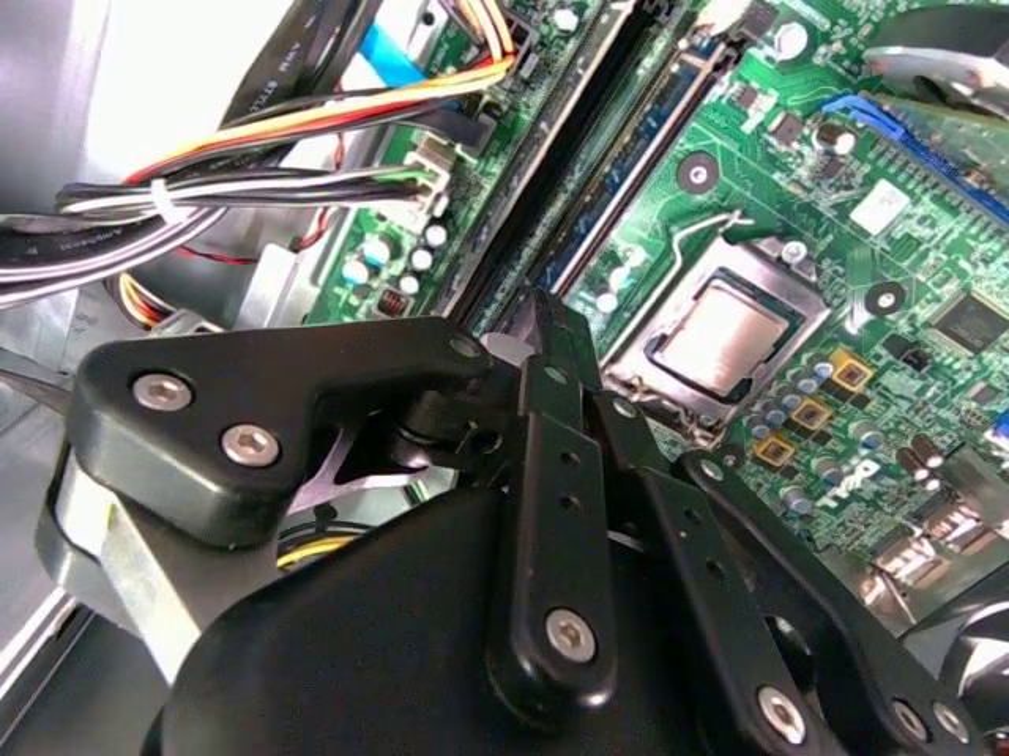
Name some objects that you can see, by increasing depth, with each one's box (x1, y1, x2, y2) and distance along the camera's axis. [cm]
1. blue cable: [359, 24, 427, 87], 13.0 cm
2. multicolored wire bundle: [0, 0, 516, 328], 13.1 cm
3. blue cable: [820, 93, 1009, 227], 15.6 cm
4. green motherboard: [311, 0, 1009, 632], 18.7 cm

